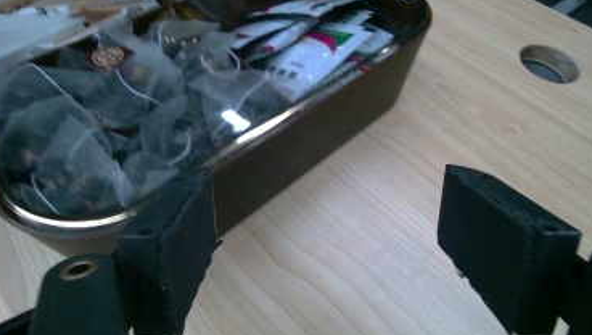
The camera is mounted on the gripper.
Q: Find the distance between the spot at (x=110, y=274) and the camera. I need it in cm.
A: Approx. 6cm.
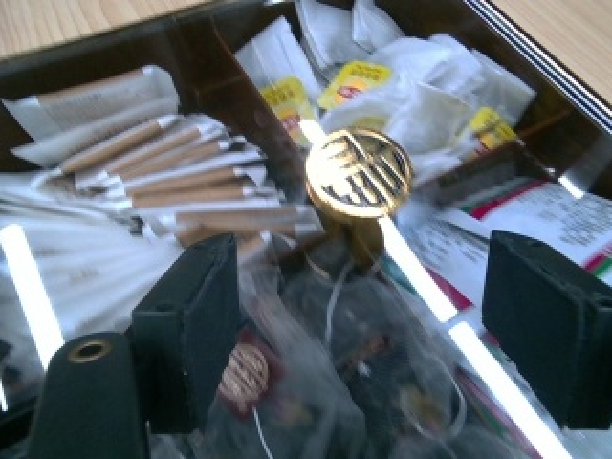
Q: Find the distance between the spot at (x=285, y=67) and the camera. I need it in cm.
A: Approx. 20cm.
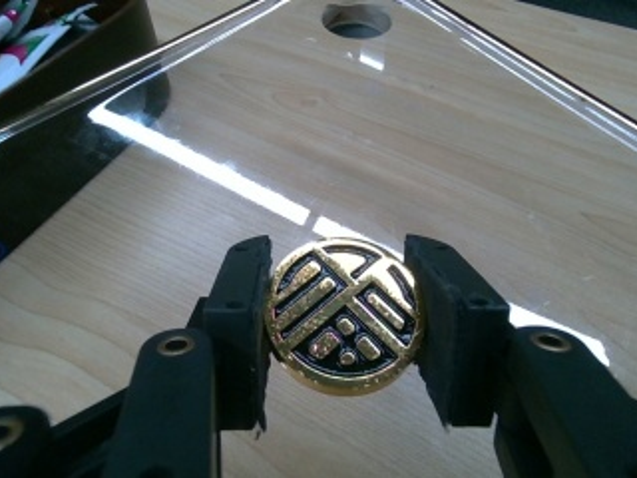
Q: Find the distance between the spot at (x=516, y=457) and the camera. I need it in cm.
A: Approx. 7cm.
